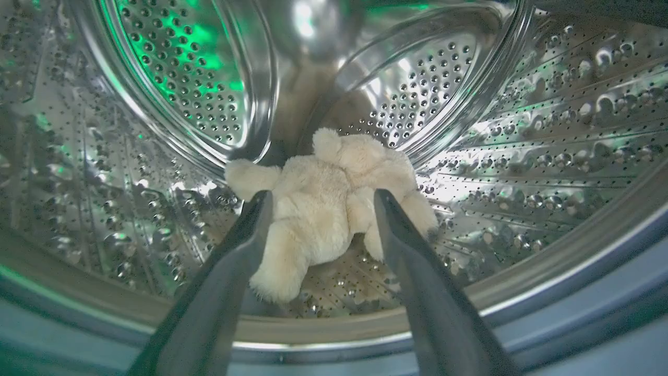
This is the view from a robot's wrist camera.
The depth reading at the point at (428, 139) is 363 millimetres.
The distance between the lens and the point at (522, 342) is 124 millimetres.
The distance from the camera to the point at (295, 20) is 295 millimetres.
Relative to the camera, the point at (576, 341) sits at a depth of 110 millimetres.
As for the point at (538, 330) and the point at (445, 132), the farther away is the point at (445, 132).
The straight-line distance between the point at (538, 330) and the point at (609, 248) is 54 millimetres.
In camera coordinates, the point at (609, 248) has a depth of 119 millimetres.
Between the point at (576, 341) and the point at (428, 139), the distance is 288 millimetres.
